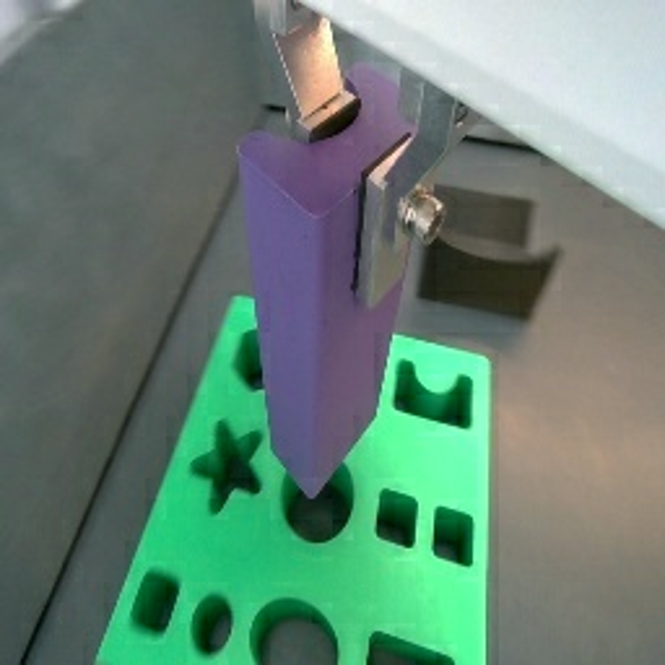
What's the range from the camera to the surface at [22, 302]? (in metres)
0.312 m

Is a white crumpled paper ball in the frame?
no

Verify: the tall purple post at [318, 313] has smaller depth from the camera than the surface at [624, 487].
yes

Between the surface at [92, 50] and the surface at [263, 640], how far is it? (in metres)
0.404 m

